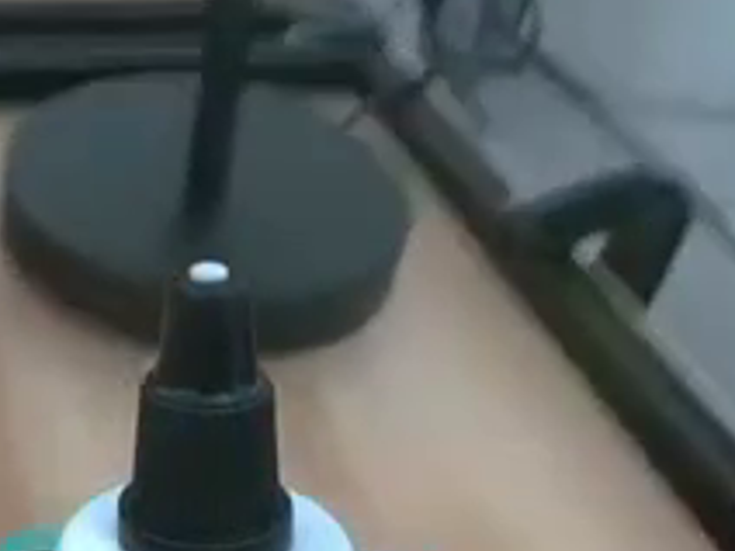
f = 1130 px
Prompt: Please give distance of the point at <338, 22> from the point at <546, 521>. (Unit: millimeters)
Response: ~296 mm.

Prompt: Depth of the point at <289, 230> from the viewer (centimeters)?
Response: ~40.1 cm.

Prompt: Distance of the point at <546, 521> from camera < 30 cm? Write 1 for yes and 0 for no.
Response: 0

